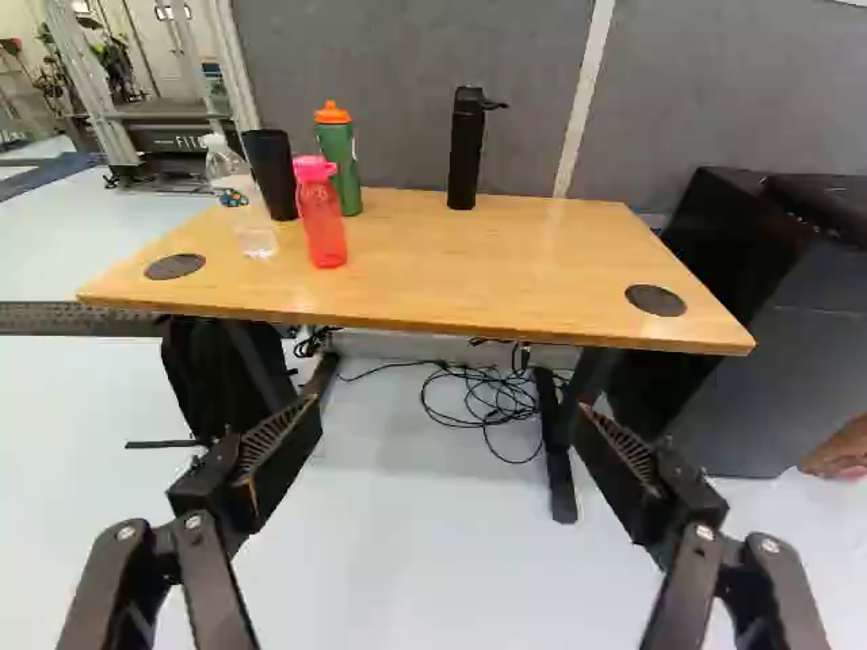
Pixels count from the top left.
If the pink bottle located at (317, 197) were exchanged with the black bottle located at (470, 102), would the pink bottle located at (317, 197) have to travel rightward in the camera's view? yes
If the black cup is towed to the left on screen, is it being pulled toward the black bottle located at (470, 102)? no
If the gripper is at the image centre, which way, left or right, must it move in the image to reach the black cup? left
